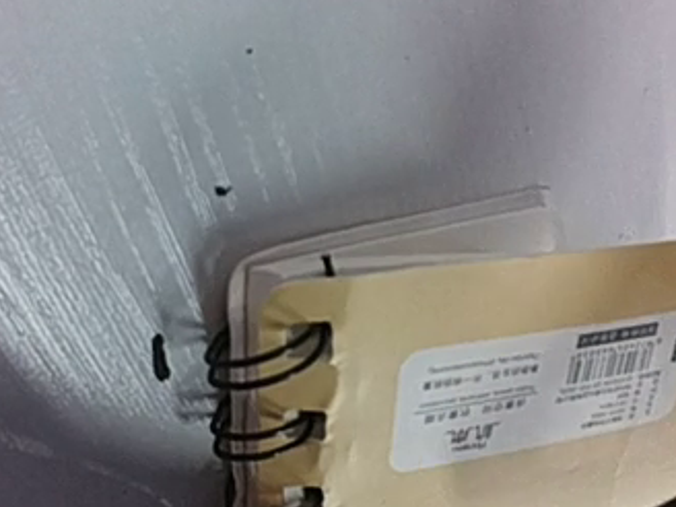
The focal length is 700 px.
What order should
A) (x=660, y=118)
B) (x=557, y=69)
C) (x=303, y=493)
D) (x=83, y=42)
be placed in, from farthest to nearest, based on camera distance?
(x=660, y=118), (x=557, y=69), (x=303, y=493), (x=83, y=42)

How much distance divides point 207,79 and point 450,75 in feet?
0.15

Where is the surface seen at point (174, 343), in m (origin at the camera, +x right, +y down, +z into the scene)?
(-0.020, 0.011, 0.084)

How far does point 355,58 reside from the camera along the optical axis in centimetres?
9.4

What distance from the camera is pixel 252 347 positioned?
0.274 feet

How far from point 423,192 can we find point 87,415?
0.197 ft

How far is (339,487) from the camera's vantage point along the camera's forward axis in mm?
91

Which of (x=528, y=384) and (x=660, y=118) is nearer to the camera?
(x=528, y=384)

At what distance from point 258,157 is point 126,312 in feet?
0.08

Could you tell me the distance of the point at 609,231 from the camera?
156 millimetres

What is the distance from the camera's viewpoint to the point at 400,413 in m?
0.09

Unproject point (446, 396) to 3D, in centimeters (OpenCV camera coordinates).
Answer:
(1.4, 1.9, 9.1)

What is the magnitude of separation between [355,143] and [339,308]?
2.6 cm

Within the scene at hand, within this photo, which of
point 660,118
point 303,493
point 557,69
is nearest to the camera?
point 303,493

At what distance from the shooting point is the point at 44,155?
0.223 ft

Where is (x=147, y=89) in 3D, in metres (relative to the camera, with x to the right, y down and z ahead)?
(-0.021, -0.018, 0.074)

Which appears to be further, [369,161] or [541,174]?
[541,174]

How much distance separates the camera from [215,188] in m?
0.08

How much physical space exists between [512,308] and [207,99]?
0.150 ft

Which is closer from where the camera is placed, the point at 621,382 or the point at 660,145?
the point at 621,382

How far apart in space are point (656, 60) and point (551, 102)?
2.13 inches

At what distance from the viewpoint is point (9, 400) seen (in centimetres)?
7.1

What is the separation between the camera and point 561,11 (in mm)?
127
